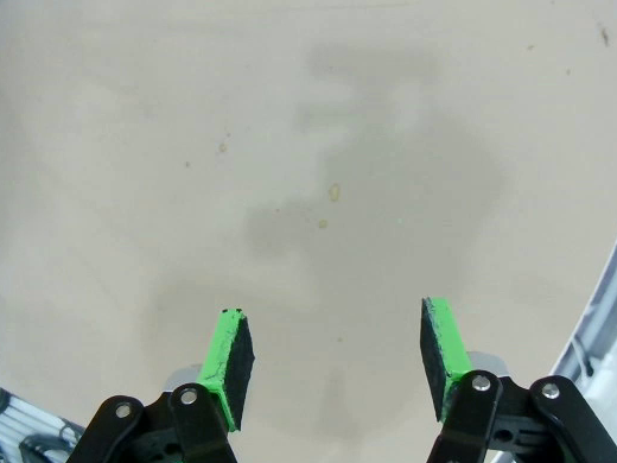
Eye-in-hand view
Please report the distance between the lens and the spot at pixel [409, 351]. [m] 0.318 m
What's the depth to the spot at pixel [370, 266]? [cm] 29.6 cm
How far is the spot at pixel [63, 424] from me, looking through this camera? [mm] 499 mm
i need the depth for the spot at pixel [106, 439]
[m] 0.084 m
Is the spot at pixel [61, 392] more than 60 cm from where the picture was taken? no
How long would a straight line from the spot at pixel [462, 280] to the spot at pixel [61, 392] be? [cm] 36.6 cm
